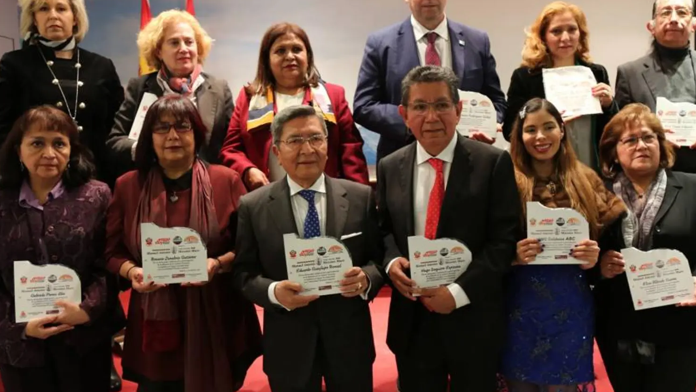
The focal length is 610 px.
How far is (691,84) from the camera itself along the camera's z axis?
9.87 ft

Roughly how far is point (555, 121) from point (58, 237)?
1987 mm

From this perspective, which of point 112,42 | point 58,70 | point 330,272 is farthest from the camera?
point 112,42

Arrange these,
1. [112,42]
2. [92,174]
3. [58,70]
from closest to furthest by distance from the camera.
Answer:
[92,174] → [58,70] → [112,42]

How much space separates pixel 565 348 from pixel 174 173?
5.51 ft

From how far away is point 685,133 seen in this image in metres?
2.78

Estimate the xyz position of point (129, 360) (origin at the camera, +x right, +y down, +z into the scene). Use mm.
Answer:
(-880, 662, 2510)

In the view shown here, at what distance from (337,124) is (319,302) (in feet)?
3.22

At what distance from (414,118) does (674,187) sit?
1.08 meters

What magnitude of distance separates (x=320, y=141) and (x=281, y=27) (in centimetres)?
81

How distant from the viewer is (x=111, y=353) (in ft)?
9.20

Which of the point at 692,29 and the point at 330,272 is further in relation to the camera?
the point at 692,29

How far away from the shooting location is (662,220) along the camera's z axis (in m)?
2.30

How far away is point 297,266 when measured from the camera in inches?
83.8

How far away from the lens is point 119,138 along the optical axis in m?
2.90

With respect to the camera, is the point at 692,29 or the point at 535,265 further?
the point at 692,29

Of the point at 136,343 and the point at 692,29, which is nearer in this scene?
the point at 136,343

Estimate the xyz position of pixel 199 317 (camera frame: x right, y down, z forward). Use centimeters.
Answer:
(-59, 48, 245)

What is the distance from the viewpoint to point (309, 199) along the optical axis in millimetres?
2304

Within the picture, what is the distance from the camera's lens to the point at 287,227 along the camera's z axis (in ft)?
7.41

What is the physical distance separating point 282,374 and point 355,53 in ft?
14.2

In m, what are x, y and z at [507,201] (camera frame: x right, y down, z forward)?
(0.59, 0.02, 2.20)

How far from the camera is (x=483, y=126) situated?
8.69ft
